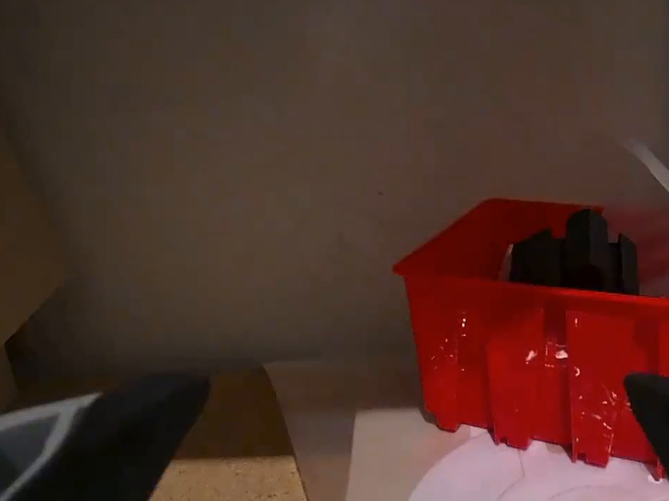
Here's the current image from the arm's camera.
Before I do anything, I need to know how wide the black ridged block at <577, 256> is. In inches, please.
Measured across, the black ridged block at <577, 256> comes to 1.1 inches.
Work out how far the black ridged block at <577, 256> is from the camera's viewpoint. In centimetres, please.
Seen from the camera, the black ridged block at <577, 256> lies at a depth of 23.9 centimetres.
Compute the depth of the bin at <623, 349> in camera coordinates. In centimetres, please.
The range from the camera to the bin at <623, 349> is 23.0 centimetres.
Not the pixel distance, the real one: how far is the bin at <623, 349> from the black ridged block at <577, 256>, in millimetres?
The straight-line distance between the bin at <623, 349> and the black ridged block at <577, 256> is 35 millimetres.
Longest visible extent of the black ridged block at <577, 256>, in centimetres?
The actual length of the black ridged block at <577, 256> is close to 4.7 centimetres.
